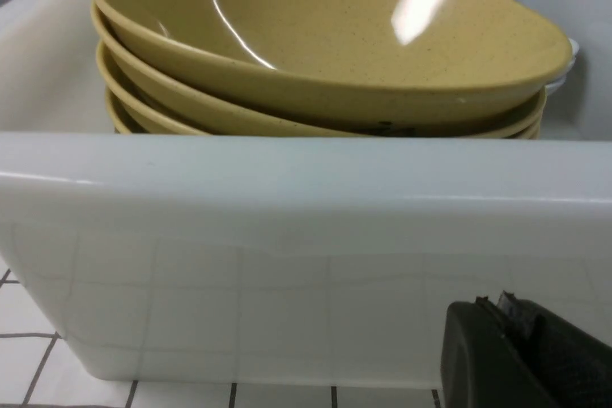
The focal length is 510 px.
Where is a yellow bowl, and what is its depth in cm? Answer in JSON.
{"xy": [356, 66], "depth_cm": 33.3}
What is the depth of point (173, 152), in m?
0.144
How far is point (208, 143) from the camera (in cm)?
14.7
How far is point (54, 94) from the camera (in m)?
0.233
